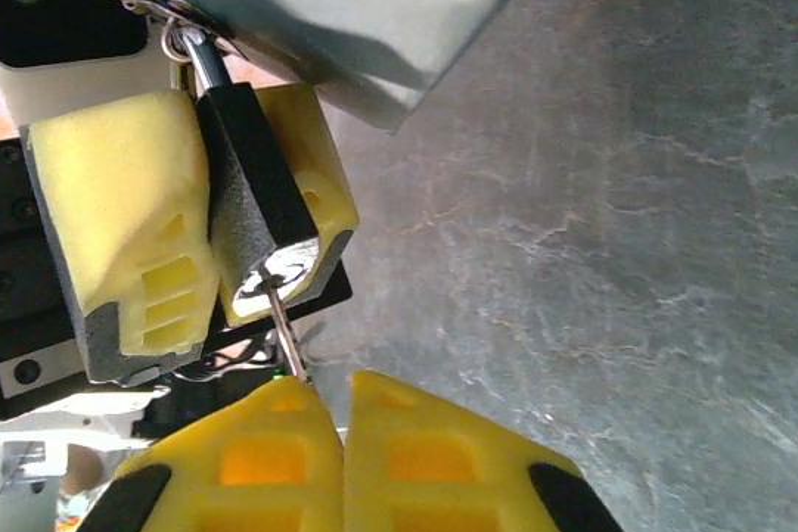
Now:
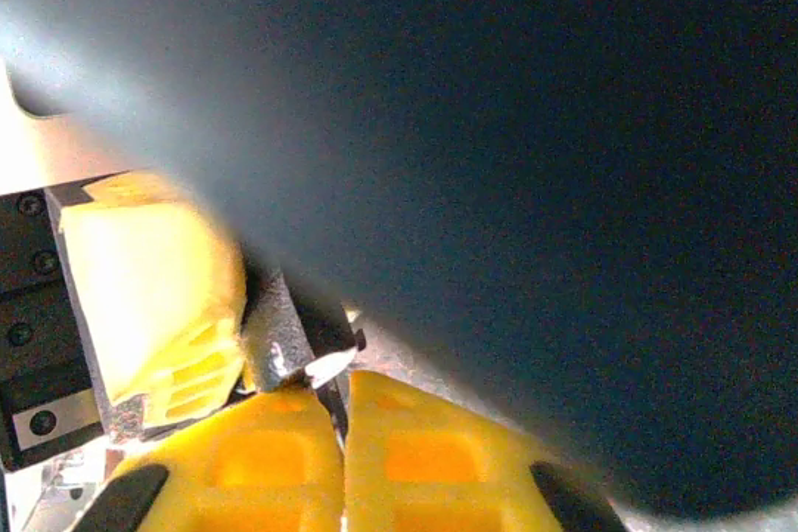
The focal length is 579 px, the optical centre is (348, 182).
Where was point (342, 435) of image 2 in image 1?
moved
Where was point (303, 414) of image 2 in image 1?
moved
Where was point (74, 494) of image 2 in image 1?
[35, 488]
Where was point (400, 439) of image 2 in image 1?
moved
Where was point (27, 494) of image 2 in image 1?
out of view
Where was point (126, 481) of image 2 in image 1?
on the gripper
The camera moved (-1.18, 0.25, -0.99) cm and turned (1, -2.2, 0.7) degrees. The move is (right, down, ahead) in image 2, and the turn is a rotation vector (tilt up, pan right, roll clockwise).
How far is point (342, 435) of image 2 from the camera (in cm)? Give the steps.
Same point in image 1: it moved, so can't triangulate
Depth by eye ≈ 7.2 cm
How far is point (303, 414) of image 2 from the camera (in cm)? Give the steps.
Same point in image 1: it moved, so can't triangulate
Depth by eye ≈ 7.5 cm
